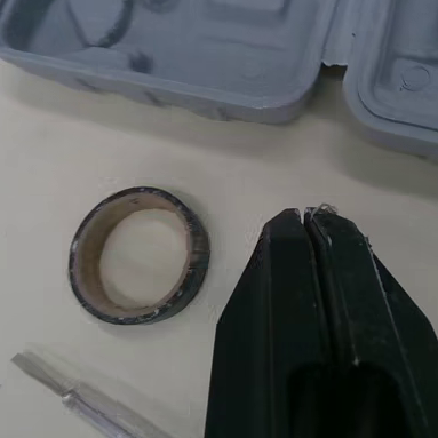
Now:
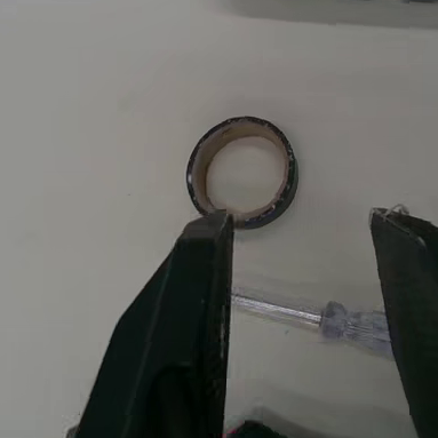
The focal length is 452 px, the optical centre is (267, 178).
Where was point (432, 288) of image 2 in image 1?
on the gripper
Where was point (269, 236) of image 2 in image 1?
[144, 340]
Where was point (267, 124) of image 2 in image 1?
[179, 205]
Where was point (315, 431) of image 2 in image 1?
out of view
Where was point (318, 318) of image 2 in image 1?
out of view
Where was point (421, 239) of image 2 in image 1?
on the gripper
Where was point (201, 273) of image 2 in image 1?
on the gripper
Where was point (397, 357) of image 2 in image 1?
on the gripper
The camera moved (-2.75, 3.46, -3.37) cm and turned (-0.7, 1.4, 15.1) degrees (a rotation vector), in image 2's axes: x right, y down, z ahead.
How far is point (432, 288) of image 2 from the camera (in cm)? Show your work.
In image 1: it moves with the camera, so can't triangulate
Depth by eye ≈ 7.0 cm
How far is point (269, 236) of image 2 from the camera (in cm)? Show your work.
In image 1: (144, 340)
Lens distortion: small
With the camera's turn undone = (144, 340) rotated by (0.7, -1.4, -15.1) degrees = (179, 363)
Shift in y = 363 − 236 = 127 px
Pixels from centre = 363 − 178 = 185 px
Depth = (focal length × move down − pixels from centre × move ahead) ÷ shift = (452 × 3.46 − 185 × (-3.37)) ÷ 127 = (1563.92 − (-623.45)) ÷ 127 = 2187.37 ÷ 127 = 17.2 cm
